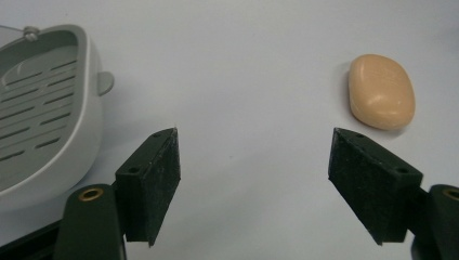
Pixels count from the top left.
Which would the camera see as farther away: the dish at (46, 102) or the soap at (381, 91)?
The soap is further away.
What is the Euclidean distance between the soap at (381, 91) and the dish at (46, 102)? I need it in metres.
Estimated: 0.256 metres.
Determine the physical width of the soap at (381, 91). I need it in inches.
I'd estimate 2.3 inches.
